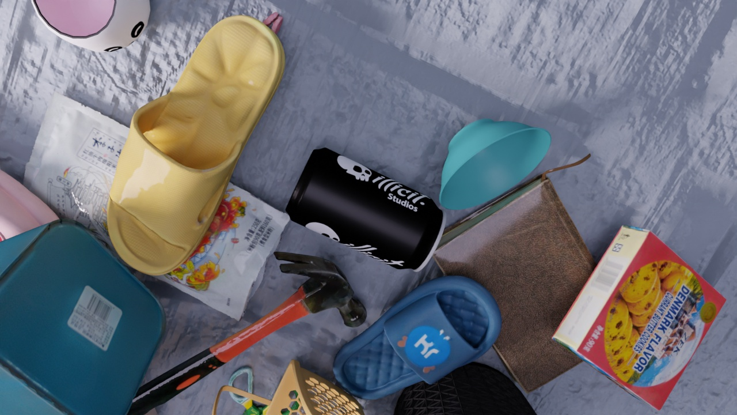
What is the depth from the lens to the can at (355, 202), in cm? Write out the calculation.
Edge pixels: (297, 179), (437, 245)
Actual size parallel to the image plane ≈ 15.5 cm
Size in pixels = sqrt((437 - 297)^2 + (245 - 179)^2) = 155 px
Focal length ≈ 530 px
Distance from the camera = focal length * actual size / size in pixels = 530 * 15.5 / 155 = 53.0 cm
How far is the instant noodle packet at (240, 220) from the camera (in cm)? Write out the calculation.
Edge pixels: (33, 146), (264, 270)
Actual size parallel to the image plane ≈ 27.2 cm
Size in pixels = sqrt((264 - 33)^2 + (270 - 146)^2) = 262 px
Distance from the camera = focal length * actual size / size in pixels = 530 * 27.2 / 262 = 55.0 cm
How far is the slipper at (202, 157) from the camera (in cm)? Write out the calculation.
Edge pixels: (276, 13), (147, 275)
Actual size parallel to the image plane ≈ 26.6 cm
Size in pixels = sqrt((276 - 147)^2 + (275 - 13)^2) = 292 px
Distance from the camera = focal length * actual size / size in pixels = 530 * 26.6 / 292 = 48.3 cm
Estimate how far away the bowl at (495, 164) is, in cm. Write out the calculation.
Edge pixels: (448, 145), (550, 145)
Actual size parallel to the image plane ≈ 10.0 cm
Size in pixels = 550 - 448 = 102 px
Distance from the camera = focal length * actual size / size in pixels = 530 * 10.0 / 102 = 52.0 cm
